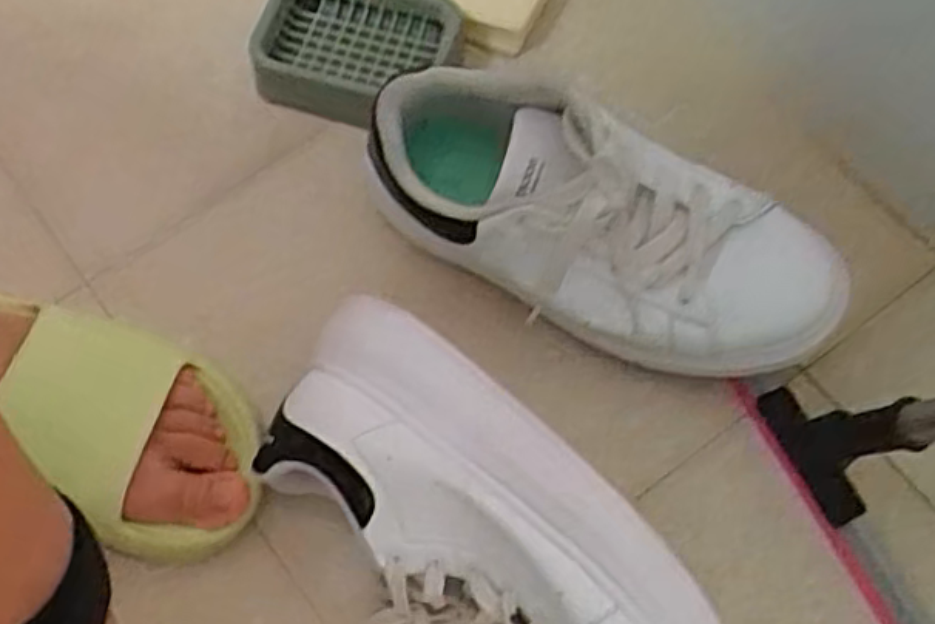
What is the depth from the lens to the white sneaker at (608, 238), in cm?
46.7
